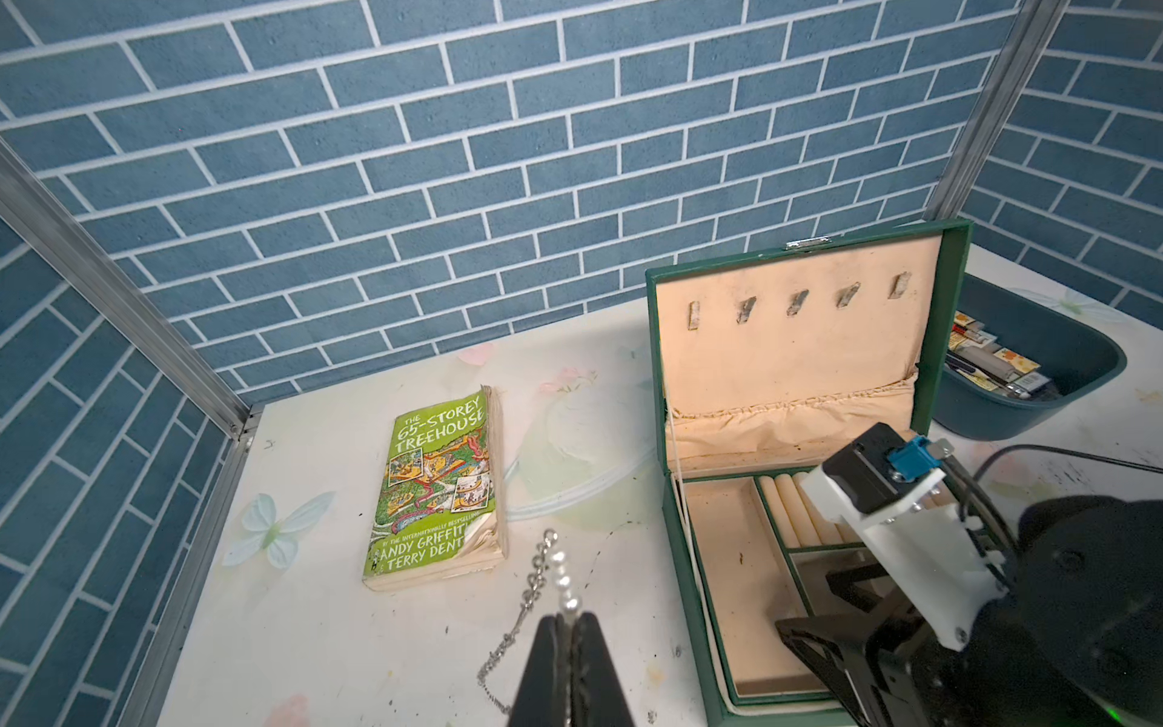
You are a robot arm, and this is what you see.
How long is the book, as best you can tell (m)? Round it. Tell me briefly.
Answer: Looks like 0.19 m.
